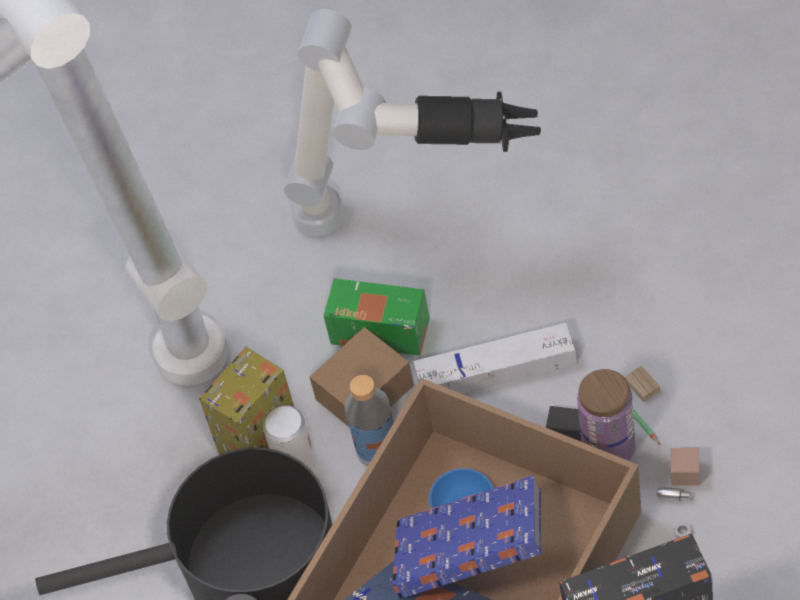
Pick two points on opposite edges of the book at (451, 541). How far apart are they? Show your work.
Real size ~ 18.7 cm
Opposite edges: (394, 560), (540, 513)
Size in the image = sqrt((540 - 394)**2 + (560 - 513)**2) = 153 px
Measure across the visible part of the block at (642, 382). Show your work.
Real size ~ 4.3 cm
Opposite edges: (632, 371), (653, 395)
Size in the image = sqrt((653 - 632)**2 + (395 - 371)**2) = 32 px
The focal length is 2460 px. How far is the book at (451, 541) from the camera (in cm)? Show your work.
Depth = focal length * real size / size in the image = 2460 * 18.7 / 153 = 300.7 cm
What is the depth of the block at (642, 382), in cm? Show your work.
Depth = focal length * real size / size in the image = 2460 * 4.3 / 32 = 330.6 cm
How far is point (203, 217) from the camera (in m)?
3.412
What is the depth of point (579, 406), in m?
3.034
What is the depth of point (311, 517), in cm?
312.9
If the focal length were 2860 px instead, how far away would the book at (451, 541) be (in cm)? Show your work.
Depth = focal length * real size / size in the image = 2860 * 18.7 / 153 = 349.6 cm
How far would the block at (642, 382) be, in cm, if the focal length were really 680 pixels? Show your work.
Depth = focal length * real size / size in the image = 680 * 4.3 / 32 = 91.4 cm
